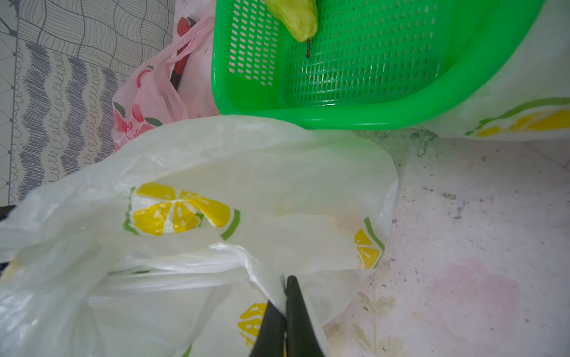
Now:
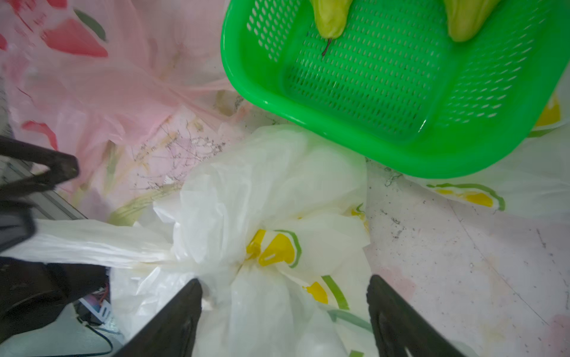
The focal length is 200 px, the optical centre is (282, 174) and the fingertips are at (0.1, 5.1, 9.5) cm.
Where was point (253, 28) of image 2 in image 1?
[237, 69]
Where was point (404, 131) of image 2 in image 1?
[418, 83]
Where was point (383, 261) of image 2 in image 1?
[450, 255]
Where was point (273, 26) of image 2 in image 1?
[256, 58]
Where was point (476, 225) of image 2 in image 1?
out of view
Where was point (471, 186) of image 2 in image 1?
[522, 108]
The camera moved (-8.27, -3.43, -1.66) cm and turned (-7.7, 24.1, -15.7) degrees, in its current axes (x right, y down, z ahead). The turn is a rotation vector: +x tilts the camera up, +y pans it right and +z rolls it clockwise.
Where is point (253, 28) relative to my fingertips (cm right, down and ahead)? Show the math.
Match in image 1: (237, 69)
Lens distortion: small
Corrected for the turn = (237, 69) rotated by (7.7, -24.1, 15.7) degrees = (171, -17)
Shift in x = 171 - 253 = -82 px
Pixels from centre = 171 - 282 = -111 px
Depth = (focal length * move right - pixels from centre * move ahead) / shift = (200 * (-8.27) - (-111) * (-1.66)) / (-82) = (-1654 - 184.26) / (-82) = -1838.26 / (-82) = 22.4 cm
Right of the camera ~ -3.2 cm
Down from the camera ~ -15.3 cm
From the fingertips = (right, down, depth) - fingertips = (-3.2, -15.3, 22.4) - (0.1, 5.1, 9.5) = (-3.3, -20.4, 12.9) cm
Between the fingers? no
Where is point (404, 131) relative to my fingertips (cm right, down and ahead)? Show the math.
Match in image 1: (418, 83)
Lens distortion: small
Corrected for the turn = (418, 83) rotated by (7.7, -24.1, 15.7) degrees = (341, 95)
Shift in x = 341 - 404 = -63 px
Pixels from centre = 341 - 282 = 59 px
Depth = (focal length * move right - pixels from centre * move ahead) / shift = (200 * (-8.27) - 59 * (-1.66)) / (-63) = (-1654 - (-97.94)) / (-63) = -1556.06 / (-63) = 24.7 cm
Right of the camera ~ 15.2 cm
Down from the camera ~ -5.0 cm
From the fingertips = (right, down, depth) - fingertips = (15.2, -5.0, 24.7) - (0.1, 5.1, 9.5) = (15.1, -10.1, 15.2) cm
Between the fingers? no
